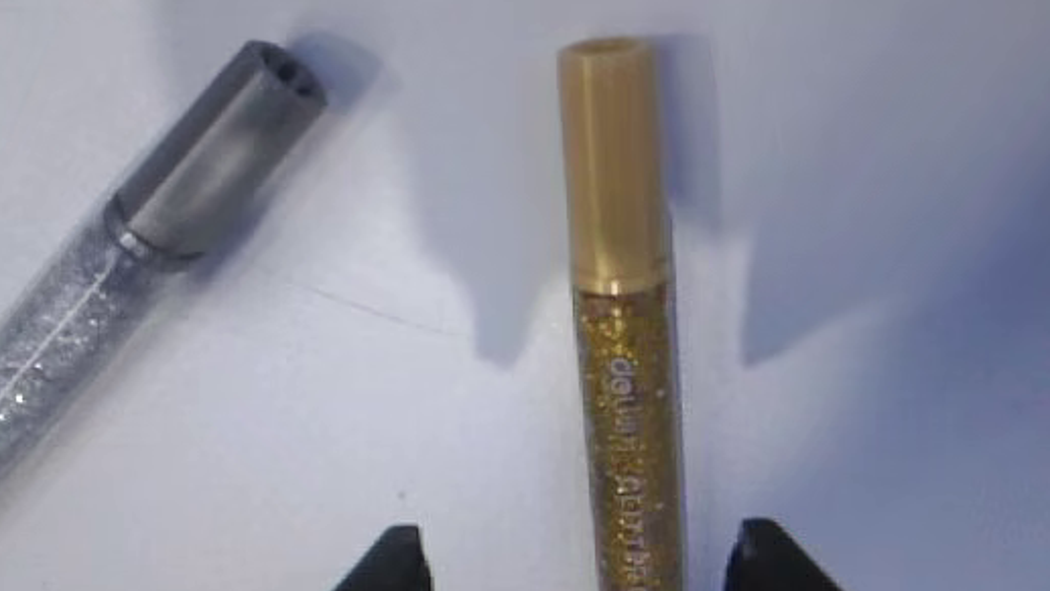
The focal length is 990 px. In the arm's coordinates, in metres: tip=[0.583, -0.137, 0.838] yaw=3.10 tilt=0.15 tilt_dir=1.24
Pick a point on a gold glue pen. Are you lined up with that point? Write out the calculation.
Gold glue pen: pixel (620, 443)
Spot straight below the gripper: (578, 406)
Error right in the image ≈ 0.006 m
Error up in the image ≈ -0.006 m
Image right, in the arm's axes = (cos(yaw), sin(yaw)) = (cos(3.10), sin(3.10)) = (-0.999, 0.042)
Image up, in the arm's axes = (-sin(yaw), cos(yaw)) = (-0.042, -0.999)
Move = error right × image right + error up × image up = 0.006 × (-0.999, 0.042) + (-0.006) × (-0.042, -0.999) = (-0.006, 0.006) m
Target = tip + move = (0.583, -0.137) + (-0.006, 0.006) = (0.577, -0.131) m
Distance to move = √((-0.006)² + 0.006²) = 0.008 m
Lined up (within 0.02 m)? 0.008 < 0.02, so yes
